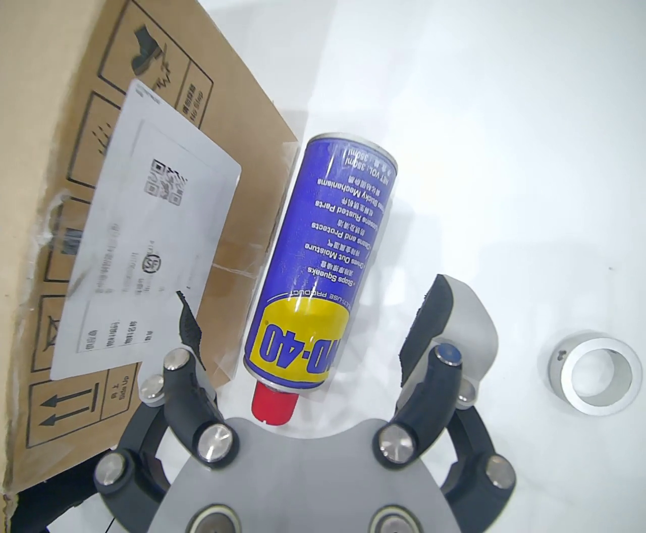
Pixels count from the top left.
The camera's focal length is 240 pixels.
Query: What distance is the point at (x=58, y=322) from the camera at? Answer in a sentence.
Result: The picture puts the point at (x=58, y=322) at a depth of 97 mm.
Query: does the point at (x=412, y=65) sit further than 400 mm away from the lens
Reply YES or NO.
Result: NO
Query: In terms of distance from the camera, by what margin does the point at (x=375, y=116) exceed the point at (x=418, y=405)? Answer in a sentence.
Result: Depth-wise, the point at (x=375, y=116) exceeds the point at (x=418, y=405) by 145 mm.
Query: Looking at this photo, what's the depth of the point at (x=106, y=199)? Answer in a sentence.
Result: Seen from the camera, the point at (x=106, y=199) lies at a depth of 99 mm.
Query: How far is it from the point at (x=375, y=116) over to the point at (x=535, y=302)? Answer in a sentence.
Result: The point at (x=535, y=302) lies at a distance from the point at (x=375, y=116) of about 194 mm.
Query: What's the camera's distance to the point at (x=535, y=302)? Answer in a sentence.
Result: The scene depth at the point at (x=535, y=302) is 168 mm.
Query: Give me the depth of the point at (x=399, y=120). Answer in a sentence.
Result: The point at (x=399, y=120) sits 202 mm from the camera.
